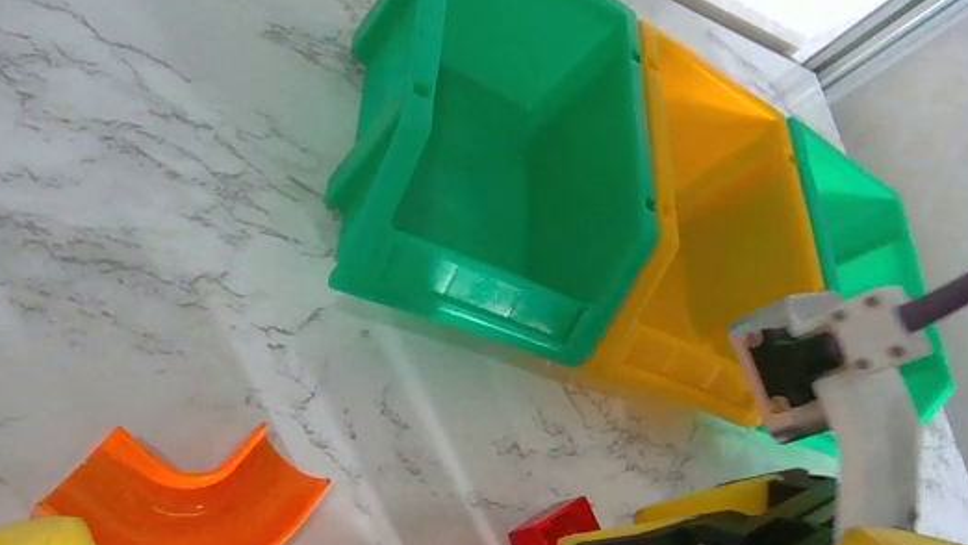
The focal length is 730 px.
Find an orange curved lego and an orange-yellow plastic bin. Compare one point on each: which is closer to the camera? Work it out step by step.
Orange curved lego: at (158, 521), depth ≈ 21.9 cm
Orange-yellow plastic bin: at (737, 249), depth ≈ 41.5 cm
Comparison: 21.9 < 41.5
Closer: orange curved lego
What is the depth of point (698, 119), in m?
0.411
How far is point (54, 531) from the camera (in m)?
0.085
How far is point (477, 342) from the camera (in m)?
0.332
